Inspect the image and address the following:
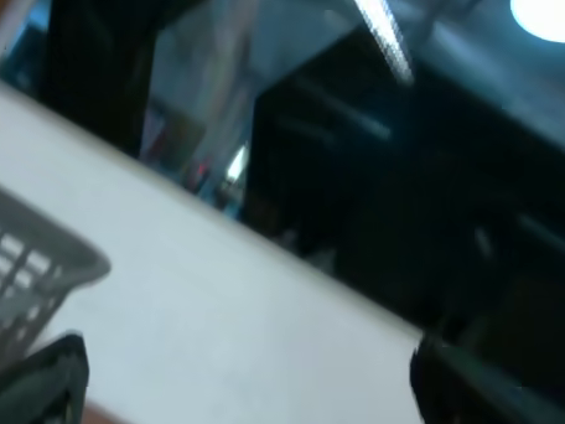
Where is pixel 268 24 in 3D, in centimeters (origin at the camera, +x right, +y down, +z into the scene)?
(-2.7, -33.4, 71.5)

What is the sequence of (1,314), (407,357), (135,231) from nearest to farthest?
(1,314), (135,231), (407,357)

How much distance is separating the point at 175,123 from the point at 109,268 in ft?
1.177

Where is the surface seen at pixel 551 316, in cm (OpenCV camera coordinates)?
(49.0, 19.2, 77.4)

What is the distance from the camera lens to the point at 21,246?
17.34 inches

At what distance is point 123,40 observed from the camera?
2.260 ft

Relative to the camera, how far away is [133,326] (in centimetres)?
65.4

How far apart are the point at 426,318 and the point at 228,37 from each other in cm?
61.5

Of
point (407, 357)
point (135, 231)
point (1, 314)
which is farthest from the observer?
point (407, 357)

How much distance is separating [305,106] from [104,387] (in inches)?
23.48

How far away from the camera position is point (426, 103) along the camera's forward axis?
746 millimetres

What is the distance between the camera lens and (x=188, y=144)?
70.4cm

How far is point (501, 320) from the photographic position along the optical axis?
2.509 ft

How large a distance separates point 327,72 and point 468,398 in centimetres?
71.2

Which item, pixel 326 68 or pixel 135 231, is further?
pixel 326 68

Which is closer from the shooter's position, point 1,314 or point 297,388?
point 1,314

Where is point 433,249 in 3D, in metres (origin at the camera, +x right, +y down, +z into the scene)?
(0.269, 0.068, 0.751)

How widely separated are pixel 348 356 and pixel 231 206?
327 millimetres

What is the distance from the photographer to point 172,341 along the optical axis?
0.661 meters

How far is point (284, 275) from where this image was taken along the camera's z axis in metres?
0.681

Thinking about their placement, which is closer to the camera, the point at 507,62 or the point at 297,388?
the point at 297,388

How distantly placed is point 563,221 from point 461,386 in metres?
0.842

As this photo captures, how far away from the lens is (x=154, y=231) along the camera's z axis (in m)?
0.657
